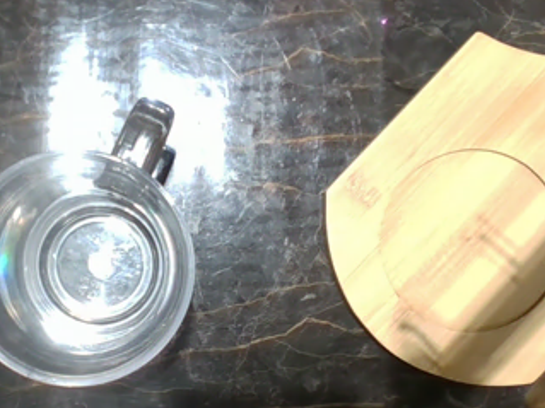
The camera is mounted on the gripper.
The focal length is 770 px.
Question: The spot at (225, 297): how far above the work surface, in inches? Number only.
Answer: 0.0

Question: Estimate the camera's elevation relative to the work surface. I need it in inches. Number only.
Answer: 16.6

